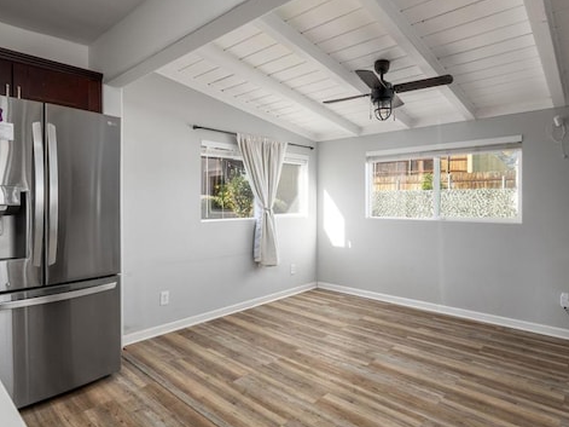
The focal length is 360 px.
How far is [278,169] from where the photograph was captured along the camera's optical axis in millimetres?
4674

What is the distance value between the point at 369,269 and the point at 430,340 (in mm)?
1554

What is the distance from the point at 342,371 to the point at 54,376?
6.60ft

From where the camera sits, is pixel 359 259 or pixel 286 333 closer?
pixel 286 333

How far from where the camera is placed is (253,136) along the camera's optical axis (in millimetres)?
4438

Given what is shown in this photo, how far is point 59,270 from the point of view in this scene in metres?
2.45

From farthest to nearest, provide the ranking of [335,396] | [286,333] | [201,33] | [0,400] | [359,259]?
[359,259]
[286,333]
[335,396]
[201,33]
[0,400]

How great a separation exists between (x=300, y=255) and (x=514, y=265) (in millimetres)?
2681

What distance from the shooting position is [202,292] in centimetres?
406

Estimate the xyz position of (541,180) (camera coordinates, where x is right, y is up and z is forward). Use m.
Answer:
(2.61, 0.33, 3.51)

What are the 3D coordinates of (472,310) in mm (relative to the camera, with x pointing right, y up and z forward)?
(2137, -1092, 3985)

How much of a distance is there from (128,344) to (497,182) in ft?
13.5

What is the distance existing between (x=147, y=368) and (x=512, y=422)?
2609 mm

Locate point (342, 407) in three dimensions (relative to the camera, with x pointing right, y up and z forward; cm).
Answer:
(39, -127, 237)

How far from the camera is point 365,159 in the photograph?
489 centimetres

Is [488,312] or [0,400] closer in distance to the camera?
[0,400]

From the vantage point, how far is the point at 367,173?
16.1ft

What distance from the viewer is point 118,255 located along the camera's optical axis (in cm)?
276

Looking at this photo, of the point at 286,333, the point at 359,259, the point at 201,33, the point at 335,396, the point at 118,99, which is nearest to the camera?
the point at 201,33

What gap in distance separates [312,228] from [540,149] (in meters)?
3.02

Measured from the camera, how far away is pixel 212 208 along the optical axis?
419cm

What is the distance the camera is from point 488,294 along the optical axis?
3866 millimetres

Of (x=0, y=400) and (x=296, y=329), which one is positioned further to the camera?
(x=296, y=329)
